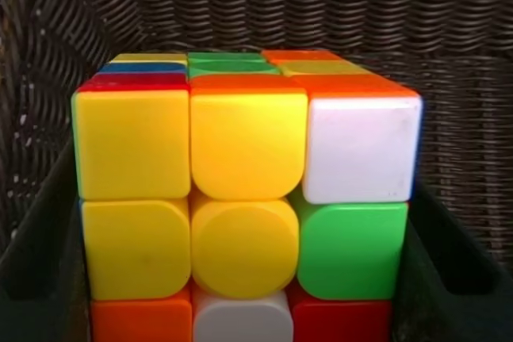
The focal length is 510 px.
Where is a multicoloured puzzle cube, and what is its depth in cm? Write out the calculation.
Position in the image: (243, 212)
Edge pixels: (83, 219), (406, 213)
Span in the image = √((406 - 83)² + (219 - 213)²) = 323 px
Actual span ≈ 6.0 cm
Depth = focal length · actual span / span in the image = 510 · 6.0 / 323 = 9.5 cm
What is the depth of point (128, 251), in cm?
9.6
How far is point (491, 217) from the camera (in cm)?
26.4
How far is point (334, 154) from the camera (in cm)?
9.1
